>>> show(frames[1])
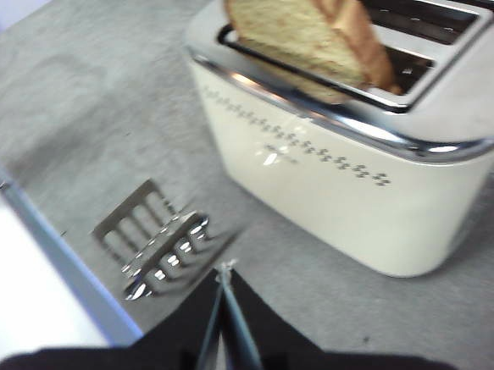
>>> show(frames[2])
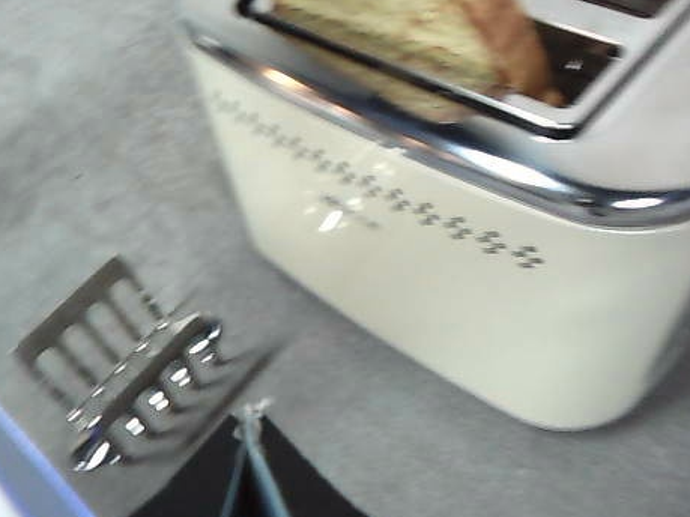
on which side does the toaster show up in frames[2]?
right

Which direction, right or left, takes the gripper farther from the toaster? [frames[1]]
left

